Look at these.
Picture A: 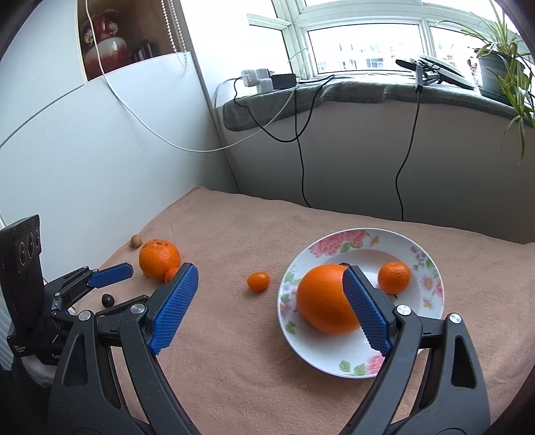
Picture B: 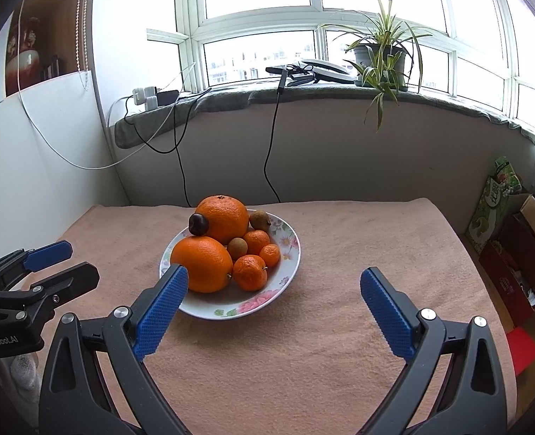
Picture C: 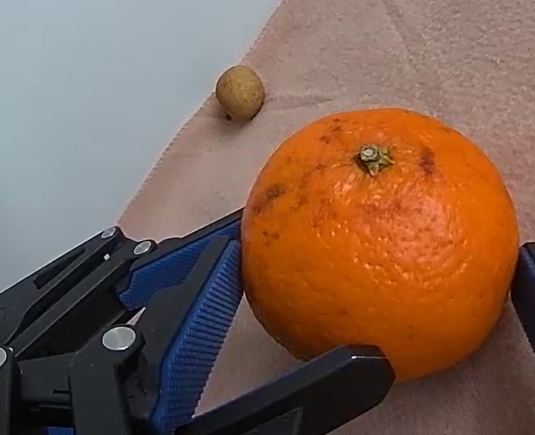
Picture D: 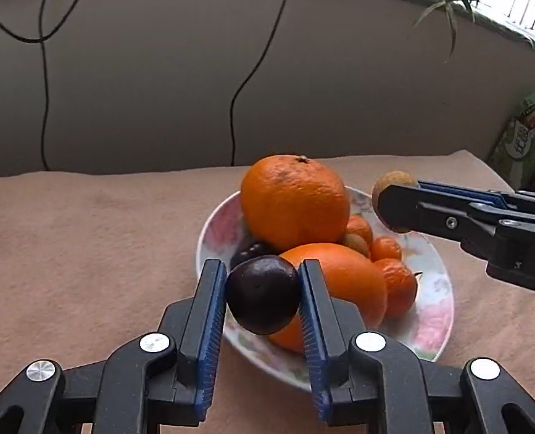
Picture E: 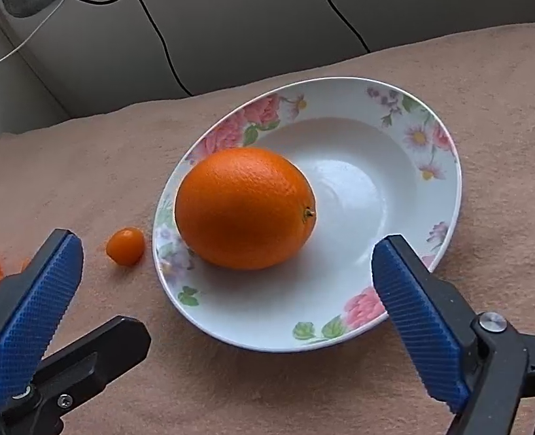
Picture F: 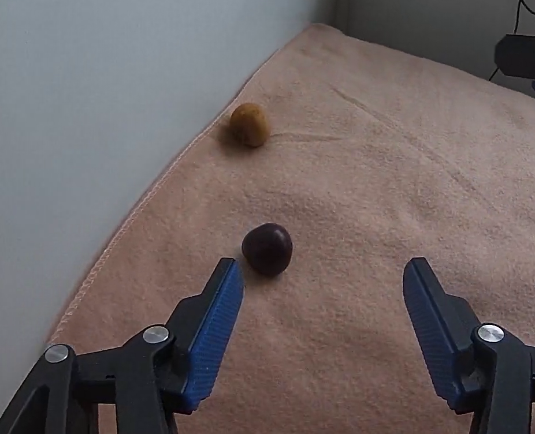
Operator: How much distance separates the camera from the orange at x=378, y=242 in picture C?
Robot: 9.4 cm.
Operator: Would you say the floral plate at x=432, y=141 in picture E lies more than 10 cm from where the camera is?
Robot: Yes.
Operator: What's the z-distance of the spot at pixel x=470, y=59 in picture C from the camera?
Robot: 15.8 cm.
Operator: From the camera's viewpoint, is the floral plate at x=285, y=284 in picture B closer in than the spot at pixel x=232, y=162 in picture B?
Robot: Yes.
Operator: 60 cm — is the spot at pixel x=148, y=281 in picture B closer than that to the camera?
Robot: Yes.
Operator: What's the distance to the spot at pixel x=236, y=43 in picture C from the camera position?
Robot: 27.3 cm.
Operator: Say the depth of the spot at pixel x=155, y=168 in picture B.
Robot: 54.0 cm.
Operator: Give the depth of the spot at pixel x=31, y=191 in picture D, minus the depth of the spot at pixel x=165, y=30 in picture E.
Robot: -19.0 cm.
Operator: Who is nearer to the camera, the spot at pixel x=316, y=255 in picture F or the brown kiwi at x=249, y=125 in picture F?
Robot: The spot at pixel x=316, y=255 in picture F.
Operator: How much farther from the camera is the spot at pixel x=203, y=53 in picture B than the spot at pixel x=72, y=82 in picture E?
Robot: 40.1 cm.
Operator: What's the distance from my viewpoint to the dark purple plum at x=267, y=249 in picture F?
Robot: 16.7 cm.
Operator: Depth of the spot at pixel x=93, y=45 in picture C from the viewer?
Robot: 24.0 cm.
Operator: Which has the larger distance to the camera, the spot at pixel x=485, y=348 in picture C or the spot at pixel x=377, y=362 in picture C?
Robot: The spot at pixel x=485, y=348 in picture C.
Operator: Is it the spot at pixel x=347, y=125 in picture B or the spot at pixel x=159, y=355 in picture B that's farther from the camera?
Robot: The spot at pixel x=347, y=125 in picture B.
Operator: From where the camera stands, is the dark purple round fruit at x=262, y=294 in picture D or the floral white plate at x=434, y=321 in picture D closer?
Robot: The dark purple round fruit.
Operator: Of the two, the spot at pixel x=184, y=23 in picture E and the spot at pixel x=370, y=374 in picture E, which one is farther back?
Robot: The spot at pixel x=184, y=23 in picture E.
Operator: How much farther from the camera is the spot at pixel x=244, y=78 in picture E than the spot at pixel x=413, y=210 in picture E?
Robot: 30.3 cm.
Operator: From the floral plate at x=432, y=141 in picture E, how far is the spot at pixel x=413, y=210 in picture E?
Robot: 4.0 cm.
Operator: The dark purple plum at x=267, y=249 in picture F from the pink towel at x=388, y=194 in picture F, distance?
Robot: 9.5 cm.
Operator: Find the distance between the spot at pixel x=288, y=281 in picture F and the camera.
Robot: 17.3 cm.
